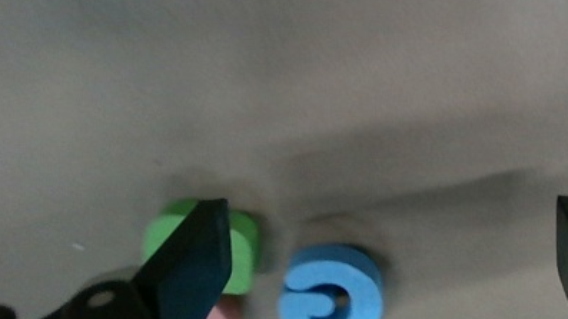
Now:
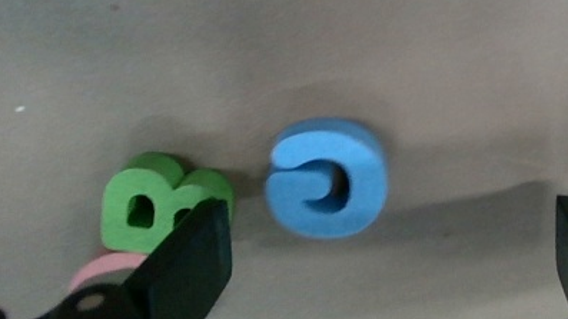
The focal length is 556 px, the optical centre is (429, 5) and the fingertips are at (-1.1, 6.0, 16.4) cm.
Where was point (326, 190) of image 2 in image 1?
[331, 309]
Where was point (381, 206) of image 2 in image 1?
out of view
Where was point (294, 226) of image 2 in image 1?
out of view
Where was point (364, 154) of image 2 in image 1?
[364, 279]
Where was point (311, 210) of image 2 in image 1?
out of view
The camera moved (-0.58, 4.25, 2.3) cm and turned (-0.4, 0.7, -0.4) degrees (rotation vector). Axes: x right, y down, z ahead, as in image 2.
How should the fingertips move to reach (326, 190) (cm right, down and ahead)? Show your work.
In image 1: (331, 309)
Lens distortion: small
Without the rotation = (331, 309) rotated by (0.4, -0.7, 0.4) degrees = (322, 304)
Disparity in y = 304 - 190 = 114 px
Pixels from centre = 304 - 5 = 299 px
Depth = (focal length * move down - pixels from centre * move ahead) / disparity = (556 * 4.25 - 299 * 2.3) / 114 = (2363 - 687.7) / 114 = 1675.3 / 114 = 14.7 cm
Right of the camera = (x - centre x) * depth / focal length = (326 - 429) * 14.7 / 556 = -2.7 cm
Down from the camera = (y - centre y) * depth / focal length = (190 - 5) * 14.7 / 556 = 4.9 cm
From the fingertips = (right, down, depth) - fingertips = (-2.7, 4.9, 14.7) - (-1.1, 6.0, 16.4) = (-1.6, -1.1, -1.7) cm
Is that point where the fingertips would close? maybe
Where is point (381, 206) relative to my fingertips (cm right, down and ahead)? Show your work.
In image 1: out of view, so can't triangulate
Estimated depth: about 14.4 cm
Right of the camera = (x - centre x) * depth / focal length = (381 - 429) * 14.4 / 556 = -1.2 cm
Down from the camera = (y - centre y) * depth / focal length = (206 - 5) * 14.4 / 556 = 5.2 cm
From the fingertips = (right, down, depth) - fingertips = (-1.2, 5.2, 14.4) - (-1.1, 6.0, 16.4) = (-0.1, -0.8, -2.0) cm
Is that point where the fingertips would close? yes
